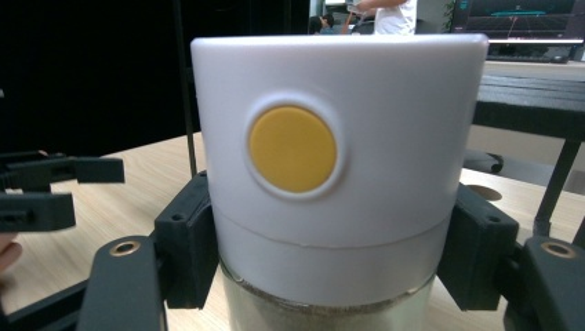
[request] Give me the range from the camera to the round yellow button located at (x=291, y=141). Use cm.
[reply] 5.4 cm
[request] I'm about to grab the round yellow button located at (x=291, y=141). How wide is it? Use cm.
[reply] 1.7 cm
